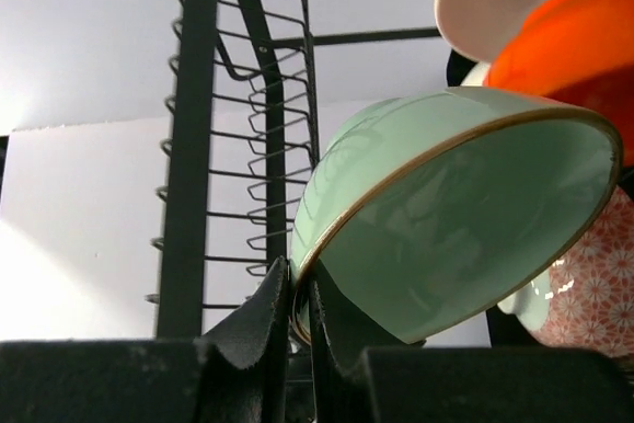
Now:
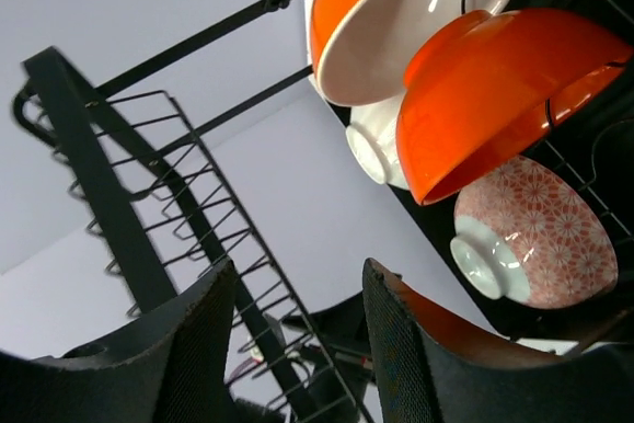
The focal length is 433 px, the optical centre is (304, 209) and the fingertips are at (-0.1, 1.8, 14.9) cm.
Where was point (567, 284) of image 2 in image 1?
[590, 326]
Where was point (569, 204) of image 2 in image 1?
out of view
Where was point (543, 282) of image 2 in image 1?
[565, 311]
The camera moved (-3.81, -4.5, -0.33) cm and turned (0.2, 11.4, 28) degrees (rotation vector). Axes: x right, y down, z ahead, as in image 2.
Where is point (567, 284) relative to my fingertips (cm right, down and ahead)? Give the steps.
Same point in image 1: (590, 326)
Lens distortion: small
With the camera's turn undone = (590, 326) rotated by (-0.2, -11.4, -28) degrees = (501, 202)
Shift in y = 202 - 284 = -82 px
Pixels from centre = 202 - 209 = -7 px
Depth = (focal length × move down - pixels from centre × move ahead) / shift = (433 × (-4.5) - (-7) × (-0.33)) / (-82) = (-1948.5 - 2.31) / (-82) = -1950.81 / (-82) = 23.8 cm
Right of the camera ≈ 14.7 cm
Down from the camera ≈ 4.2 cm
Offset = (right, down, depth) - fingertips = (14.7, 4.2, 23.8) - (-0.1, 1.8, 14.9) = (14.8, 2.4, 8.9) cm
Is that point where the fingertips would close? no
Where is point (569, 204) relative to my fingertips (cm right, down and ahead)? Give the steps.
Same point in image 1: out of view, so can't triangulate
Estimated depth ≈ 22.8 cm
Right of the camera ≈ 14.2 cm
Down from the camera ≈ -0.3 cm
Offset = (right, down, depth) - fingertips = (14.2, -0.3, 22.8) - (-0.1, 1.8, 14.9) = (14.3, -2.1, 7.9) cm
Is that point where the fingertips would close? no
